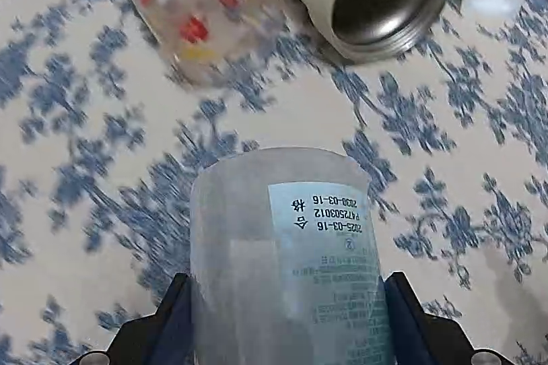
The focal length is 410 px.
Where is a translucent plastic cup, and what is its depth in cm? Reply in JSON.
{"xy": [293, 347], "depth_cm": 8.8}
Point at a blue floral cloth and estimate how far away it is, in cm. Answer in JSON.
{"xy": [518, 149], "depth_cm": 22.9}
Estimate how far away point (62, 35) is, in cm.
24.4
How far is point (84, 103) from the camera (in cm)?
21.5
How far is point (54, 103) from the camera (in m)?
0.214
